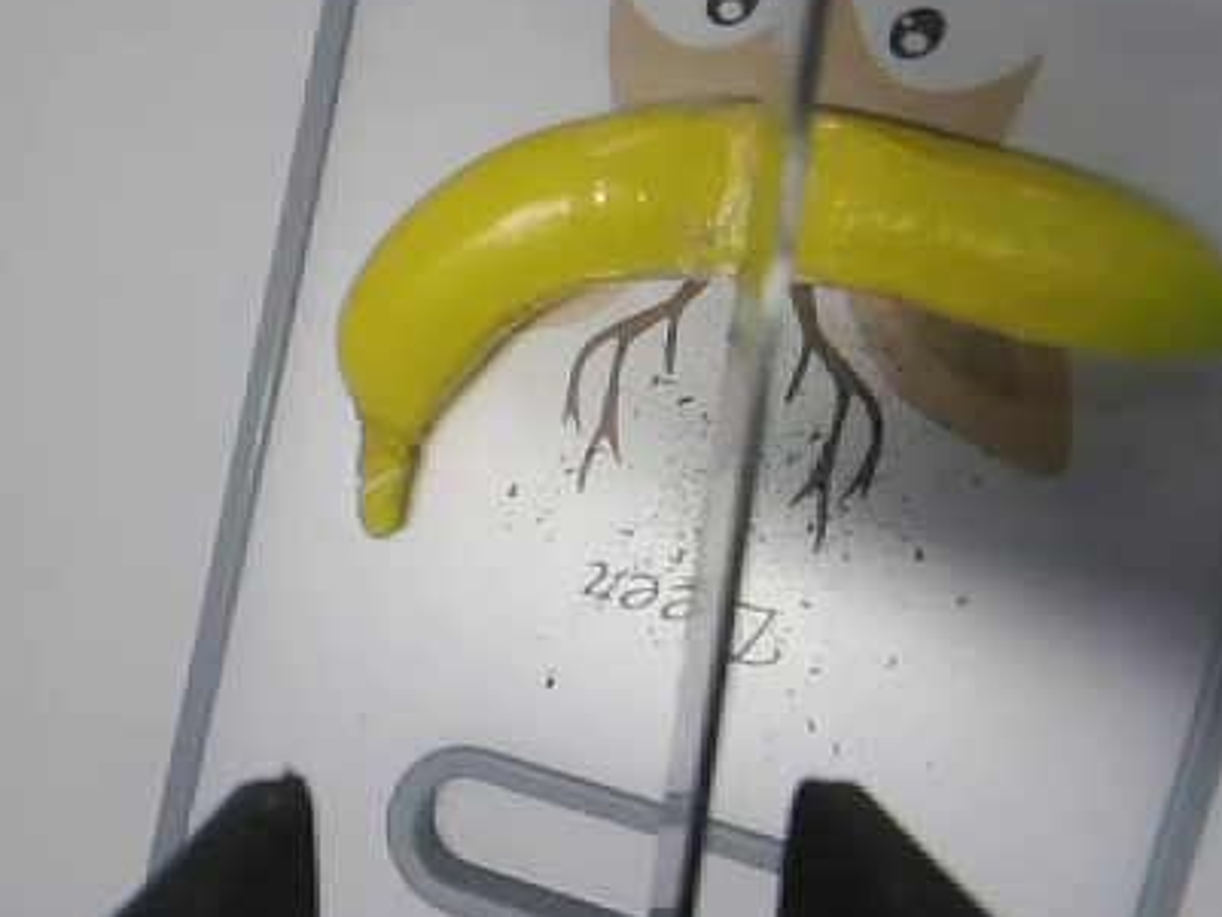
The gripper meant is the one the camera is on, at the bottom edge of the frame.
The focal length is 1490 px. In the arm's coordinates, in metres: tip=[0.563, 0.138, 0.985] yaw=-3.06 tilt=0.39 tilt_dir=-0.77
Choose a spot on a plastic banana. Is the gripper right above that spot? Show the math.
Plastic banana: at (1004, 239)
Spot straight below the gripper: (787, 581)
Offset right in the picture ≈ 0.041 m
Offset up in the picture ≈ 0.071 m
Picture right, in the arm's axes = (cos(yaw), sin(yaw)) = (cos(-3.06), sin(-3.06)) = (-0.997, -0.082)
Picture up, in the arm's axes = (-sin(yaw), cos(yaw)) = (0.082, -0.997)
Move = offset right * picture right + offset up * picture up = 0.041 * (-0.997, -0.082) + 0.071 * (0.082, -0.997) = (-0.035, -0.074) m
Target = tip + move = (0.563, 0.138) + (-0.035, -0.074) = (0.528, 0.064) m
Length of the move = sqrt((-0.035)^2 + (-0.074)^2) = 0.082 m
Lined up (within 0.02 m)? 0.082 >= 0.02, so no
